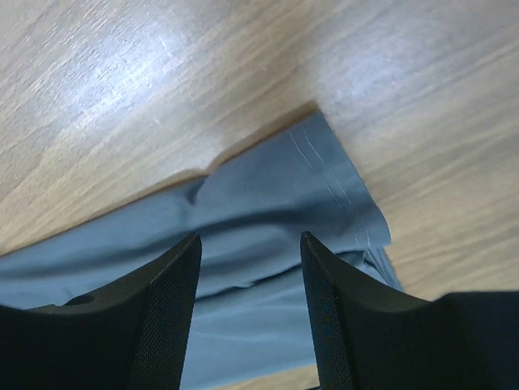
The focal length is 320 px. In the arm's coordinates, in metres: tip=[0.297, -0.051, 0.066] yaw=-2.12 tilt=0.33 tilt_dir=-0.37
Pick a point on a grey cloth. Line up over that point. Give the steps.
Grey cloth: at (294, 184)
Spot straight below the gripper: (255, 188)
Gap right in the image ≈ 0.023 m
Gap up in the image ≈ 0.002 m
Image right, in the arm's axes = (cos(yaw), sin(yaw)) = (cos(-2.12), sin(-2.12)) = (-0.522, -0.853)
Image up, in the arm's axes = (-sin(yaw), cos(yaw)) = (0.853, -0.522)
Move = gap right * image right + gap up * image up = 0.023 * (-0.522, -0.853) + 0.002 * (0.853, -0.522) = (-0.010, -0.021) m
Goal = tip + move = (0.297, -0.051) + (-0.010, -0.021) = (0.287, -0.072) m
Distance to move = sqrt((-0.010)^2 + (-0.021)^2) = 0.023 m
Lined up before moving (within 0.02 m)? 0.023 >= 0.02, so no
